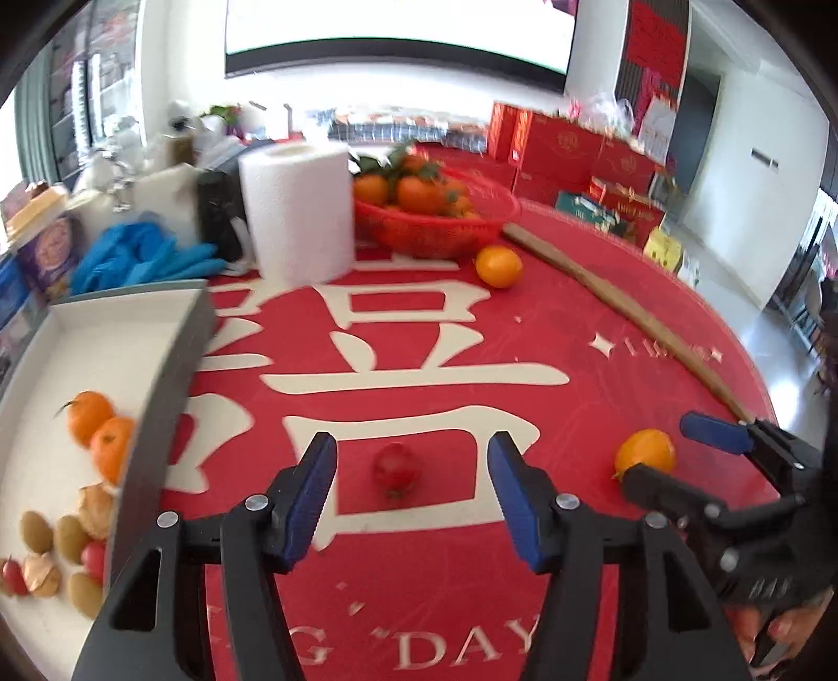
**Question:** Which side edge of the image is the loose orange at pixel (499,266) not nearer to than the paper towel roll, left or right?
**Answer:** left

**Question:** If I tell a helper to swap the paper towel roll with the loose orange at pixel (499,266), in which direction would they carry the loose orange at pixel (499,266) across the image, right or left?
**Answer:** left

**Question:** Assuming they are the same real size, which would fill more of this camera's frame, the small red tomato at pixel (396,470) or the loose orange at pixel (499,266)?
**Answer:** the small red tomato

